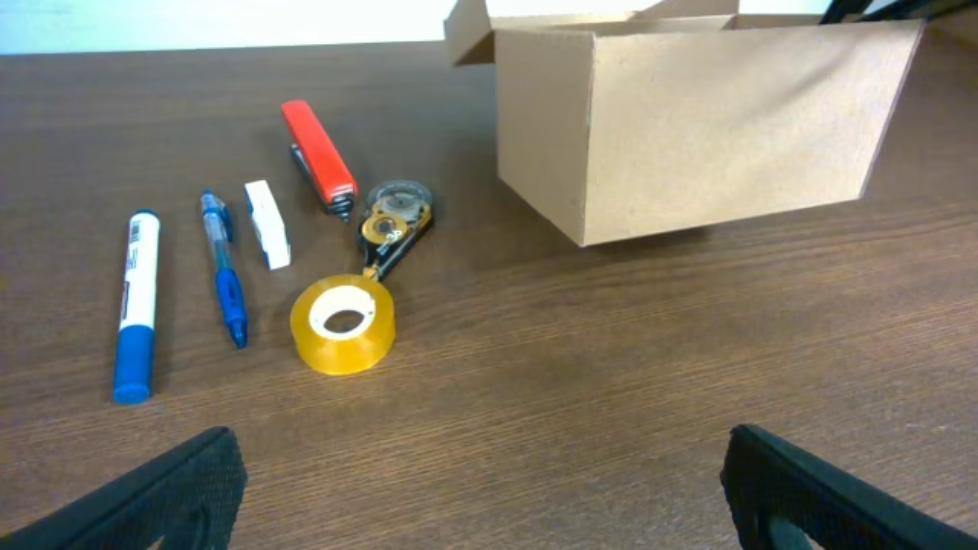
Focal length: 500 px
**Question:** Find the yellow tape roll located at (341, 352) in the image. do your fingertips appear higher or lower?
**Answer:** In the image, the fingertips appear lower than the yellow tape roll located at (341, 352).

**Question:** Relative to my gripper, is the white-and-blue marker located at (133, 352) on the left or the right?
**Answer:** Easy: left.

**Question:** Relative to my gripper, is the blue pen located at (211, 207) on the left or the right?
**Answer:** Easy: left.

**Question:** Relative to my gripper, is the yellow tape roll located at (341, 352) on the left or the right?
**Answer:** Easy: left.

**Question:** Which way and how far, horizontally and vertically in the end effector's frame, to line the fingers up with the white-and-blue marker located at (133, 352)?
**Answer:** Move 17.4 centimetres left and 6.7 centimetres down.

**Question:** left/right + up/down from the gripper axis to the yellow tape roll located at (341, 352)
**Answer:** It's 7.4 centimetres left and 7.2 centimetres down.

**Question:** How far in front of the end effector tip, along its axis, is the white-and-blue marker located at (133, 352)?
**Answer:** Approximately 12.9 centimetres.

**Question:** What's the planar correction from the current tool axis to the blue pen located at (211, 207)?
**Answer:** You'd move 18.3 centimetres left and 3.0 centimetres down.

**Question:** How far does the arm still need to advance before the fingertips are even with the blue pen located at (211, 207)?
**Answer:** Around 24.1 centimetres to go.

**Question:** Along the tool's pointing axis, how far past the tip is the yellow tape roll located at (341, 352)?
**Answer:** That'd be 13.7 centimetres.

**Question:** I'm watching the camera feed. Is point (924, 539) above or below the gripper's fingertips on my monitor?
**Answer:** Point (924, 539) appears below the gripper's fingertips in the camera image.

